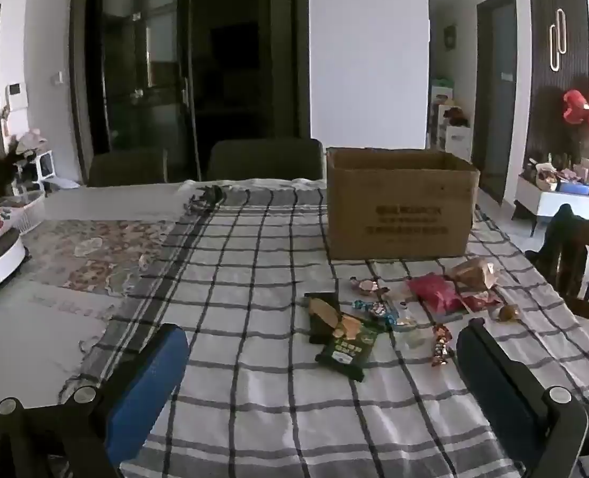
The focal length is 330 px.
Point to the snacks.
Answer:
(400, 313)

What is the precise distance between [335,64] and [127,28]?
4.340ft

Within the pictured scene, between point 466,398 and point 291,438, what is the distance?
17.0 centimetres

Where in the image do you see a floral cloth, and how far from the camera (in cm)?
(97, 255), 56.4 cm

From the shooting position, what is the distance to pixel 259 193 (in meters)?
0.83

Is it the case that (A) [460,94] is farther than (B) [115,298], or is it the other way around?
(A) [460,94]

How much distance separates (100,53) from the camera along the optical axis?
158.0cm

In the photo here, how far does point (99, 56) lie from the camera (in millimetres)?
1587

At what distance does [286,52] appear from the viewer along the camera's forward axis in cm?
153.1

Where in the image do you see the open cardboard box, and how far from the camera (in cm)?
[400, 212], 46.5 cm

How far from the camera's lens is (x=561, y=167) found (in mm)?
1944

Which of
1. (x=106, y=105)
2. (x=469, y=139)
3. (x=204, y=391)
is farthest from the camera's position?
(x=469, y=139)

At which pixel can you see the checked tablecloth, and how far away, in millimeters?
(272, 429), 254 millimeters

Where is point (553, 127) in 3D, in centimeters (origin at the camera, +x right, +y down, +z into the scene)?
(209.9, -91.6, 193.8)

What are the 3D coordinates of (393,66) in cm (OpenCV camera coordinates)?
(46.7, -84.7, 138.5)

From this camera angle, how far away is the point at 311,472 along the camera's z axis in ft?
0.70

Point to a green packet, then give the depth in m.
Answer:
[344,344], 0.327 m

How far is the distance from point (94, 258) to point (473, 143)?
3.73 m

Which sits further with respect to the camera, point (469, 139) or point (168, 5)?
point (469, 139)

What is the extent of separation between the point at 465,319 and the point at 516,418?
0.34 m

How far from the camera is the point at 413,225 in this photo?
473mm

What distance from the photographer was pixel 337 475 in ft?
0.69
